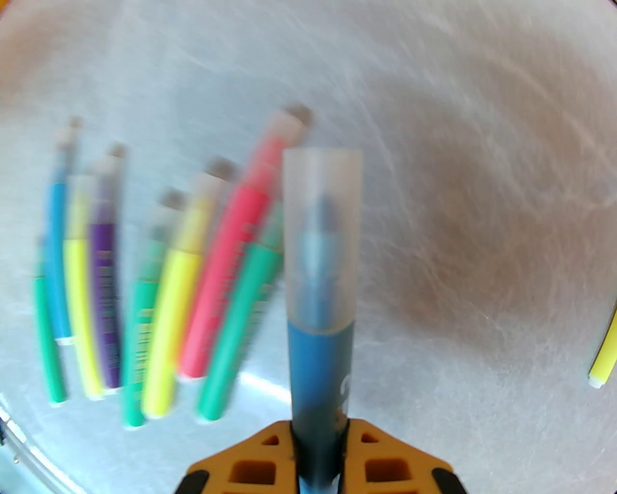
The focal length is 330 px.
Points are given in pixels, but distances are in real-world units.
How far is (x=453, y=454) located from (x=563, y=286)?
0.381ft

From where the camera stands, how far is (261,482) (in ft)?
0.232

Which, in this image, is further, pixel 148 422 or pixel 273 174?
pixel 148 422

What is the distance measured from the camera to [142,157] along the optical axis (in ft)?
0.473

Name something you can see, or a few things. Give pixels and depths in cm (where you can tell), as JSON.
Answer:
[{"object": "blue pen", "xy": [317, 366], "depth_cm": 6.8}, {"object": "yellow pen", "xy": [604, 362]}]

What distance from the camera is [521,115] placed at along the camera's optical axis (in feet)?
0.425

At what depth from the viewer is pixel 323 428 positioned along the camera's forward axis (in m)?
0.073

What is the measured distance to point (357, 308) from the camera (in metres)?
0.146

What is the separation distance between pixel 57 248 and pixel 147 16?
6.14 inches

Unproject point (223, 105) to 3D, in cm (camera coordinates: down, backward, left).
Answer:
(-7.8, -13.9, 4.2)

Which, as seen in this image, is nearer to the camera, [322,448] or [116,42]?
[322,448]

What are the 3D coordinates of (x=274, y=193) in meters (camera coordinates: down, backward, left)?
(-0.032, -0.141, 0.016)

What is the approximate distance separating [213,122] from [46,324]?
168 mm

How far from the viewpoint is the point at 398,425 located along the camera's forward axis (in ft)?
0.497

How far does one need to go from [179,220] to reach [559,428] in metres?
0.272

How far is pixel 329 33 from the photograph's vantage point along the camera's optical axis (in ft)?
0.432

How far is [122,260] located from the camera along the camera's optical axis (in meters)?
0.151

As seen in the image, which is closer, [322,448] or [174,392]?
[322,448]
